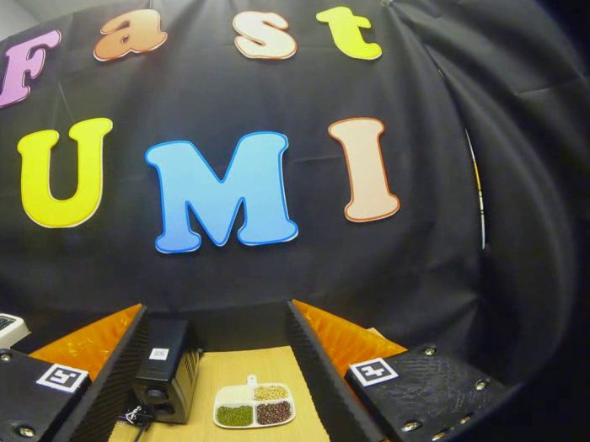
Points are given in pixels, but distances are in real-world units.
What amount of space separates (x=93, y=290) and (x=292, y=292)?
0.52 metres

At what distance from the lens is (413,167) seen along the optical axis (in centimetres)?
69.5

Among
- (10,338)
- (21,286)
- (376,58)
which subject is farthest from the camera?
(376,58)

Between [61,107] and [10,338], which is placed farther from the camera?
[61,107]

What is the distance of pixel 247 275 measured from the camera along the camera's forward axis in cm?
63.5

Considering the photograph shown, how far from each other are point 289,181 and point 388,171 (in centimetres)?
27.4

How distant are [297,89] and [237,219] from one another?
0.40 m

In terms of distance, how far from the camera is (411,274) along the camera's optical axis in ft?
2.39

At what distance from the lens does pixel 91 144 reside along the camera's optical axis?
1.641 ft

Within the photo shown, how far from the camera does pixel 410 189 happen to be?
0.70 m

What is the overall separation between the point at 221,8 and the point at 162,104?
16.74 inches

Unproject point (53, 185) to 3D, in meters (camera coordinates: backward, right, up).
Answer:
(-0.477, -0.607, 0.092)

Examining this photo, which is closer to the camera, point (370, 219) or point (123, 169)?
point (123, 169)

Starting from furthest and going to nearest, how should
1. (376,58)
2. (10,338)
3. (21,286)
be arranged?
1. (376,58)
2. (21,286)
3. (10,338)

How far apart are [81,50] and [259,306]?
3.245ft

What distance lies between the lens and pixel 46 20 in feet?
1.21

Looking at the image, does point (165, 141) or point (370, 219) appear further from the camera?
point (370, 219)

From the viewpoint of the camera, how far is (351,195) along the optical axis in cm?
66.4

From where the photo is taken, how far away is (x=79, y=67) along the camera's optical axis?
0.46 m

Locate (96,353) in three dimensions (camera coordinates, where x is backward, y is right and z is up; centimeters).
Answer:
(-7.5, -7.2, -6.5)

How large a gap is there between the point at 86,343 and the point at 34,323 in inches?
30.76

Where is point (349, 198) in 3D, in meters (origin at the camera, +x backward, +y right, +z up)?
(-0.664, 0.138, 0.061)

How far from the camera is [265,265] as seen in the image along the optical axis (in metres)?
0.64
